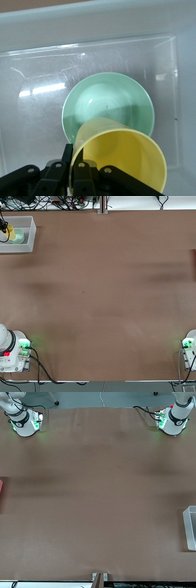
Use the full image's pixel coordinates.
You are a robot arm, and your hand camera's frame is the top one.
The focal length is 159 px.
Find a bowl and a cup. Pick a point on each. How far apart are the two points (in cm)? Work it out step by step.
Bowl: pixel (111, 102), depth ≈ 25.2 cm
Cup: pixel (123, 159), depth ≈ 18.8 cm
Offset across the image ≈ 6.7 cm
Depth offset = 25.2 - 18.8 = 6.4 cm
Distance = sqrt(offset across the image^2 + depth offset^2) = sqrt(6.7^2 + 6.4^2) = 9.3 cm
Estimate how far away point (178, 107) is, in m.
0.247
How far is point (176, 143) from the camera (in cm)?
25.2
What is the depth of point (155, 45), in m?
0.241
